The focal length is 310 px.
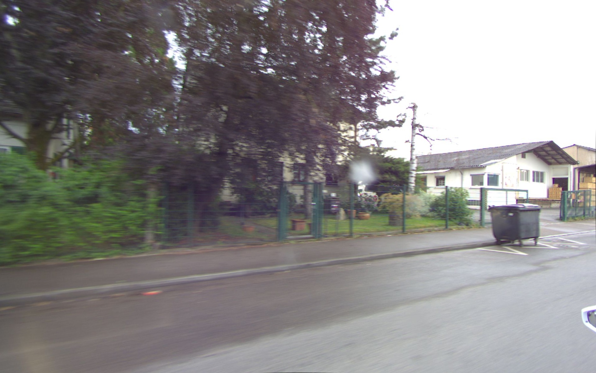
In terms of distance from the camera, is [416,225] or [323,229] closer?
[323,229]

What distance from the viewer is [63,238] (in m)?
6.39

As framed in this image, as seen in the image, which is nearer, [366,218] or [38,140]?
[38,140]

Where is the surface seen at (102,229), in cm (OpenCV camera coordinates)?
(-439, 88, 678)

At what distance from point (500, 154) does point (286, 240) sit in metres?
27.3

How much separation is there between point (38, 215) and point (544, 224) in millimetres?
18974

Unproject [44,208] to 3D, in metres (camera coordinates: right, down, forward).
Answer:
(-5.08, 0.38, 6.08)

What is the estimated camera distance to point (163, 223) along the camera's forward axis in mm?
7242

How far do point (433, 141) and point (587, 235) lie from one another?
6.65m

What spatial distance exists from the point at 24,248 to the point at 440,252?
939 cm

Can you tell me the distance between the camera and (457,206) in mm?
14058

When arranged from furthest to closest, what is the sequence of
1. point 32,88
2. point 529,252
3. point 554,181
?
point 554,181
point 32,88
point 529,252

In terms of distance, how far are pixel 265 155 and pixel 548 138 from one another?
116ft

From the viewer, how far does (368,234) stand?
1034 cm

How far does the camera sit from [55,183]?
6.23 metres

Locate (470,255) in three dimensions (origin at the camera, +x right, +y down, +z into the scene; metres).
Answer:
(4.41, 1.65, 7.93)

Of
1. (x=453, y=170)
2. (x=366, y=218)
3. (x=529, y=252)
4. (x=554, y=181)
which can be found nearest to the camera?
(x=529, y=252)

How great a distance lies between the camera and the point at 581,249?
8.65 meters

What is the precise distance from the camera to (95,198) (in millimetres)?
7816

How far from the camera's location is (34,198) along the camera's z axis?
662 centimetres

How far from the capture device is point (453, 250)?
861 cm

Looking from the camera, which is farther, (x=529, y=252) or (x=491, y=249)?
(x=491, y=249)

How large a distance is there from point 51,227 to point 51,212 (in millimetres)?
795
